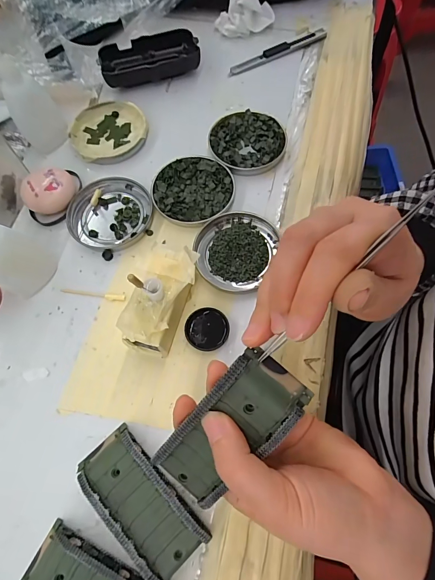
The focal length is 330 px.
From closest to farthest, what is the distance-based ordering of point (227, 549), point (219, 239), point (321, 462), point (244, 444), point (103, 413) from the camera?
point (244, 444)
point (321, 462)
point (227, 549)
point (103, 413)
point (219, 239)

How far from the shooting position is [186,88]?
0.40 meters

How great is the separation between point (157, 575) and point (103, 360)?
151 millimetres

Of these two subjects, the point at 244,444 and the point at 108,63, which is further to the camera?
the point at 108,63

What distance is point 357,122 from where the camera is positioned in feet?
1.21

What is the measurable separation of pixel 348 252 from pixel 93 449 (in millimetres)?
227

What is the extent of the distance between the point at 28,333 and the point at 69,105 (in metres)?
0.28

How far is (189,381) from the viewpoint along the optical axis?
0.26 meters

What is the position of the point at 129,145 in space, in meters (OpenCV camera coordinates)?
(-0.092, -0.151, 0.361)

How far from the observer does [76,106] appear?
1.344 feet

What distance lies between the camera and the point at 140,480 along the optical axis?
0.22 metres

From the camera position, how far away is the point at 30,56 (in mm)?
399

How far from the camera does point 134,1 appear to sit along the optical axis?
0.41m

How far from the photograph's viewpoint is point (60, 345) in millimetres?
281

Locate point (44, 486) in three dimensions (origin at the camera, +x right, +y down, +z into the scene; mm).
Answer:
(-126, 143, 240)

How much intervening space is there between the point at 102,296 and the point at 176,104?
24.4 centimetres

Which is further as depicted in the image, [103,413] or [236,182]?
[236,182]

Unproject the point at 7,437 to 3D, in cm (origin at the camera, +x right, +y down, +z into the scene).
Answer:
(-16.0, 11.4, 25.5)

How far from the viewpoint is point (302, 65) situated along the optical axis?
401 mm

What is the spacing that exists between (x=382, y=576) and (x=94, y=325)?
25.6cm

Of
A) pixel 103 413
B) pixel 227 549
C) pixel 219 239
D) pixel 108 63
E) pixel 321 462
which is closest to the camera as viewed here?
pixel 321 462

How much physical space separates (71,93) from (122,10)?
11.5 centimetres

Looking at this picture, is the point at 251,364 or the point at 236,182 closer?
the point at 251,364
